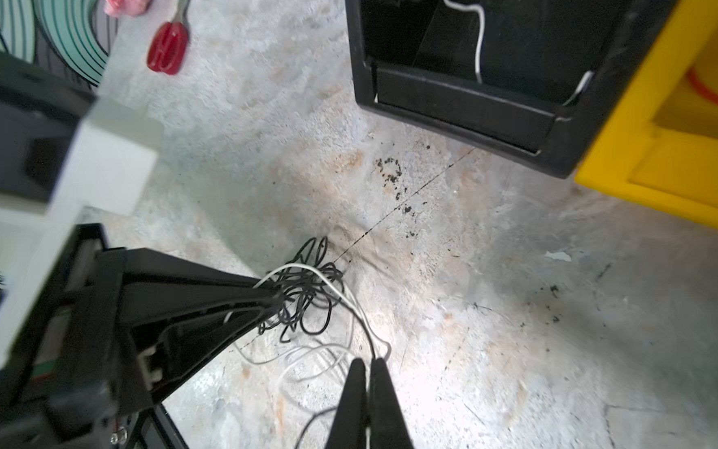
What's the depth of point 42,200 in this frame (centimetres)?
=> 8.5cm.
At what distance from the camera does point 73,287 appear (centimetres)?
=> 12.5cm.
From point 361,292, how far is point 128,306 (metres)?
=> 0.123m.
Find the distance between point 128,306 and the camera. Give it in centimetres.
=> 12.1cm.
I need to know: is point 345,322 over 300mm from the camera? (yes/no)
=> No.
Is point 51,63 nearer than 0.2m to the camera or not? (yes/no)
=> No.
